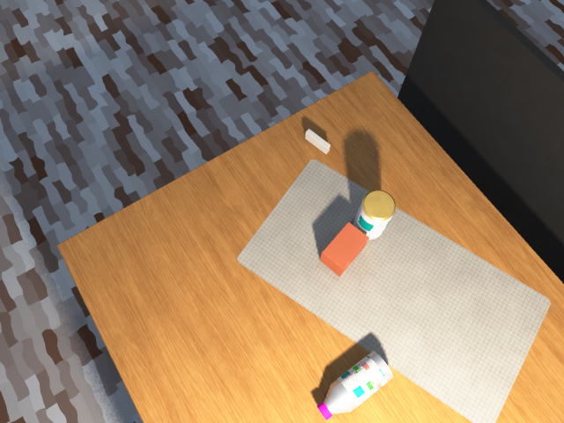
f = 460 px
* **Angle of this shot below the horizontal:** 68 degrees
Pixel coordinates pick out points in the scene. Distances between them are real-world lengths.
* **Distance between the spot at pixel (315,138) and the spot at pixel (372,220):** 26.5 cm
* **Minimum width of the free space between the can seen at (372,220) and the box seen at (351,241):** 1.1 cm
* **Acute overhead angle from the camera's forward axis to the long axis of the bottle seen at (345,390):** 54 degrees
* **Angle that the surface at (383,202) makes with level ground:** 0 degrees
